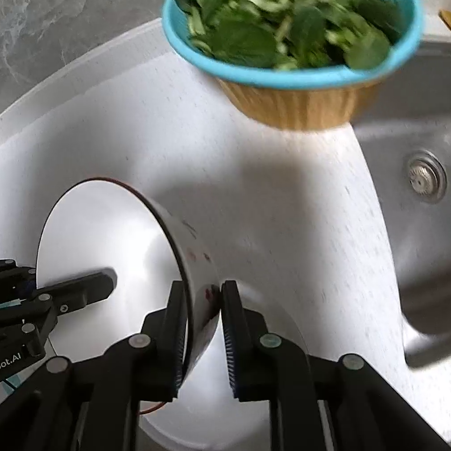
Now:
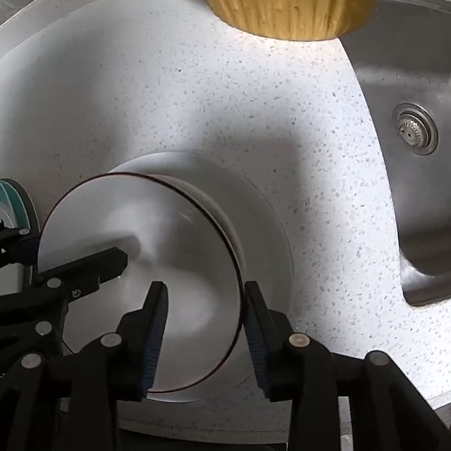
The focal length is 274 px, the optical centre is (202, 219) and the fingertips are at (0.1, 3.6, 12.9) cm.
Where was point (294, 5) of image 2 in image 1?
[309, 105]
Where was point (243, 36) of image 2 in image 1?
[260, 128]
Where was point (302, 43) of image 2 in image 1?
[316, 133]
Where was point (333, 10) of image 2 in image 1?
[346, 105]
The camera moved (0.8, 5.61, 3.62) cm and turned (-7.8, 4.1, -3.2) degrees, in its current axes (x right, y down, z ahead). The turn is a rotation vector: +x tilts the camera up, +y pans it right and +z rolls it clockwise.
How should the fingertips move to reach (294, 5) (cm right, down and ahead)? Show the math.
In image 1: (309, 105)
Lens distortion: too large to triangulate
Depth by eye ≈ 16.7 cm
Right of the camera ≈ 7.7 cm
Down from the camera ≈ -18.0 cm
From the fingertips = (right, down, depth) − fingertips = (7.7, -18.0, 16.7) − (0.1, 3.6, 12.9) = (7.6, -21.6, 3.8) cm
Is that point where the fingertips would close? no
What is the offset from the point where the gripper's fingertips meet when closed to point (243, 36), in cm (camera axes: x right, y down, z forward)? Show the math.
In image 1: (260, 128)
Lens distortion: too large to triangulate
Depth by eye ≈ 23.4 cm
Right of the camera ≈ 4.3 cm
Down from the camera ≈ -18.8 cm
From the fingertips = (right, down, depth) − fingertips = (4.3, -18.8, 23.4) − (0.1, 3.6, 12.9) = (4.2, -22.4, 10.5) cm
Is that point where the fingertips would close? no
